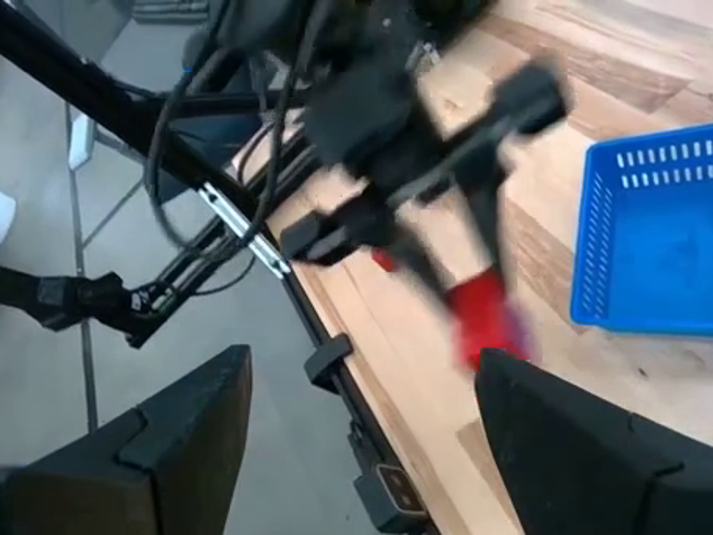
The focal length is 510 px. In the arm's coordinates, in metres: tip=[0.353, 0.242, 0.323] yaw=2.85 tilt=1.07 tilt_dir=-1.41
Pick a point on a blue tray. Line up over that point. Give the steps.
Blue tray: pixel (680, 218)
Where the gripper would land: (647, 516)
Offset right in the image ≈ 0.085 m
Offset up in the image ≈ 0.206 m
Image right, in the arm's axes = (cos(yaw), sin(yaw)) = (cos(2.85), sin(2.85)) = (-0.958, 0.287)
Image up, in the arm's axes = (-sin(yaw), cos(yaw)) = (-0.287, -0.958)
Move = offset right × image right + offset up × image up = 0.085 × (-0.958, 0.287) + 0.206 × (-0.287, -0.958) = (-0.141, -0.173) m
Target = tip + move = (0.353, 0.242) + (-0.141, -0.173) = (0.212, 0.069) m
Distance to move = √((-0.141)² + (-0.173)²) = 0.223 m
Lined up before the move (within 0.02 m)? 0.223 ≥ 0.02, so no
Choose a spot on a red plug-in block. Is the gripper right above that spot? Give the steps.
Red plug-in block: pixel (490, 324)
Where the gripper would land: (647, 516)
Offset right in the image ≈ -0.017 m
Offset up in the image ≈ 0.072 m
Image right, in the arm's axes = (cos(yaw), sin(yaw)) = (cos(2.85), sin(2.85)) = (-0.958, 0.287)
Image up, in the arm's axes = (-sin(yaw), cos(yaw)) = (-0.287, -0.958)
Move = offset right × image right + offset up × image up = -0.017 × (-0.958, 0.287) + 0.072 × (-0.287, -0.958) = (-0.004, -0.074) m
Target = tip + move = (0.353, 0.242) + (-0.004, -0.074) = (0.349, 0.168) m
Distance to move = √((-0.004)² + (-0.074)²) = 0.074 m
Lined up (within 0.02 m)? 0.074 ≥ 0.02, so no
